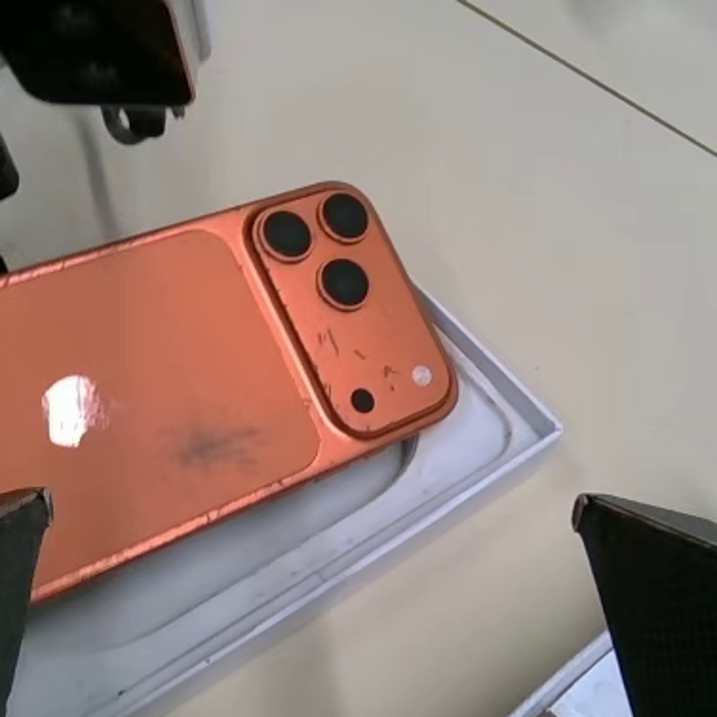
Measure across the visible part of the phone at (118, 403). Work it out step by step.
Actual size ≈ 7.2 cm
Edge pixels: (55, 262), (178, 536)
Size in pixels = sqrt((178 - 55)^2 + (536 - 262)^2) = 300 px
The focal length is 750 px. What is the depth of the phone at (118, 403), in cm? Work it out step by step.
Depth = focal length * actual size / size in pixels = 750 * 7.2 / 300 = 18.0 cm
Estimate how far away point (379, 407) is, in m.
0.193
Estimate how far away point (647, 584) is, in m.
0.085
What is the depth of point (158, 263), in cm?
18.9
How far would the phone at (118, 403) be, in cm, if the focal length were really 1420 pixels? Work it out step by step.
Depth = focal length * actual size / size in pixels = 1420 * 7.2 / 300 = 34.1 cm
